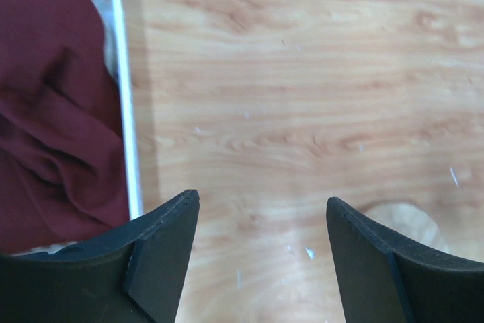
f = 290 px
Along the gripper's pointing direction, the maroon hat at (51, 195) lies ahead of the fingertips by 1.8 inches.
The lateral move that lines the hand up with the maroon hat at (51, 195) is 6.8 inches left.
